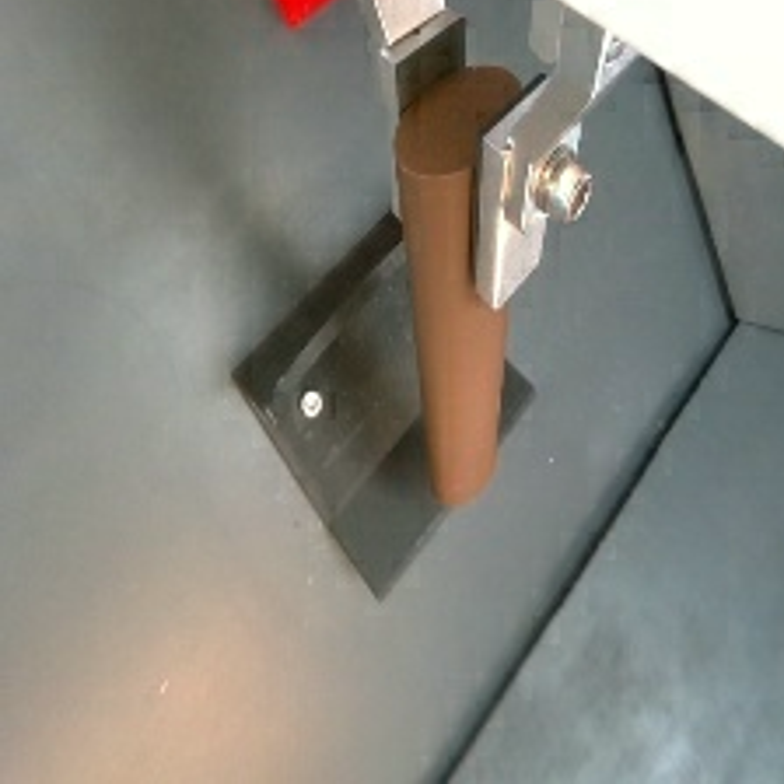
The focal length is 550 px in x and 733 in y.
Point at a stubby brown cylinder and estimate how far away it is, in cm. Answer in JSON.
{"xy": [463, 344], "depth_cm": 16.0}
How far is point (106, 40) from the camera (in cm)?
22.9
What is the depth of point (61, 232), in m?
0.225
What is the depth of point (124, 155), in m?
0.234
